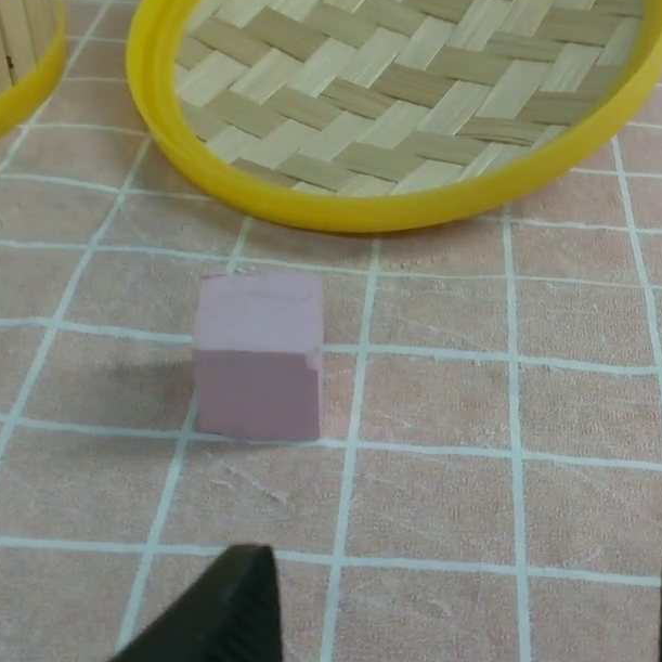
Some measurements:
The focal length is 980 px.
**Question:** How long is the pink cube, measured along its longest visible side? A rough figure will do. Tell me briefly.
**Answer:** Looks like 5 centimetres.

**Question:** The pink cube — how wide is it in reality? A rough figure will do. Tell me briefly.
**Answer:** About 3 centimetres, judging by the image.

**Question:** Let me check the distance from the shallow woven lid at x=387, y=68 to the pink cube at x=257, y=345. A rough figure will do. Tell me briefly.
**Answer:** Looks like 19 centimetres.

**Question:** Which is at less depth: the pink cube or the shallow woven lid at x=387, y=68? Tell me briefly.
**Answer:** It's the pink cube.

